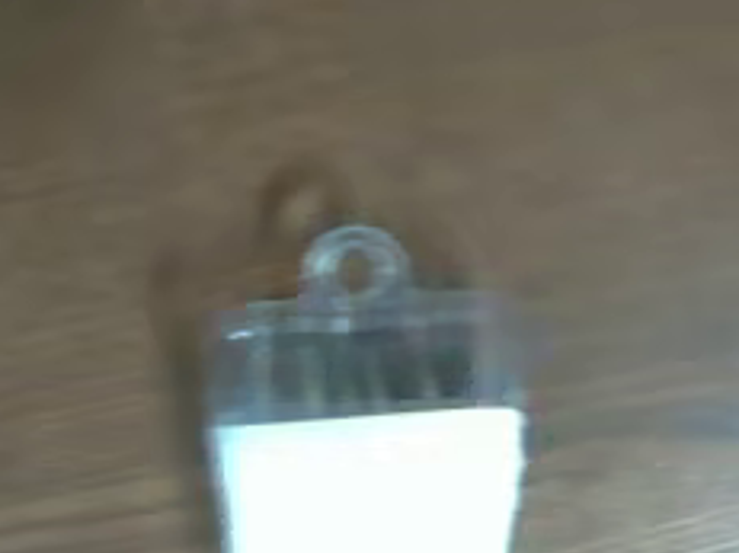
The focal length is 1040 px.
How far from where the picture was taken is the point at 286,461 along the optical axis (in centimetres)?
23.4

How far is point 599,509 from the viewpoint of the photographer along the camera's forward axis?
0.262 m

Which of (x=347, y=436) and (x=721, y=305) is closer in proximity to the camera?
(x=347, y=436)

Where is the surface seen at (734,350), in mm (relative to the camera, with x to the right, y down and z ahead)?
(95, 19, 259)

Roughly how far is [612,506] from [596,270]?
62 mm

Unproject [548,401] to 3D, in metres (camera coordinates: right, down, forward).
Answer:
(0.046, 0.032, 0.262)

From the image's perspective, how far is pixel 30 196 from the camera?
26.7 cm

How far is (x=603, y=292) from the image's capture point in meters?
0.260

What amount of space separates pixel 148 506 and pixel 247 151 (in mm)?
91

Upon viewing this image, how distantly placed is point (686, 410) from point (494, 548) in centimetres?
6.6

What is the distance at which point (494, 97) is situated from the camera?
260mm

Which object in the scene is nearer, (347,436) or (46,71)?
(347,436)

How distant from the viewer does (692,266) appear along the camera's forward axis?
0.258 m

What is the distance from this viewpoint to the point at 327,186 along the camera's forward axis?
0.863ft

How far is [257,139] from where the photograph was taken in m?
0.264

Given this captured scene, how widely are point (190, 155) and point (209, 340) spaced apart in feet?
0.149

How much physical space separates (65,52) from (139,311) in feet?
0.211

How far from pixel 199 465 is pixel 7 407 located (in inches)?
1.88

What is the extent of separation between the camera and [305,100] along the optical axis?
0.263 meters

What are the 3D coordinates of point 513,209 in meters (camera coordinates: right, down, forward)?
(0.037, -0.017, 0.261)

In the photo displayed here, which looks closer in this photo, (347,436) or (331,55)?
(347,436)
